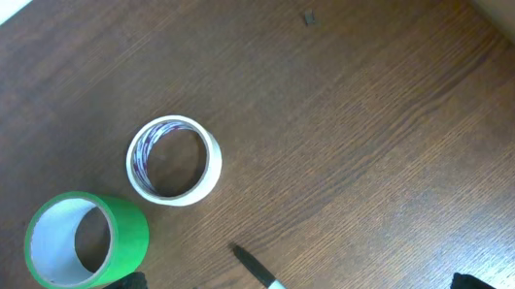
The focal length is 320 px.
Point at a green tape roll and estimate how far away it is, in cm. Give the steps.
Pixel: (57, 270)
Edge pixels: (86, 193), (86, 288)
Size in the image = 288 - 193 = 95 px
Physical size ≈ 8.3 cm
Distance = focal length * physical size / size in the image = 320 * 8.3 / 95 = 28.0 cm
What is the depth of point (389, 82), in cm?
33.0
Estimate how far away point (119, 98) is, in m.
0.353
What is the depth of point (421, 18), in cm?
33.9
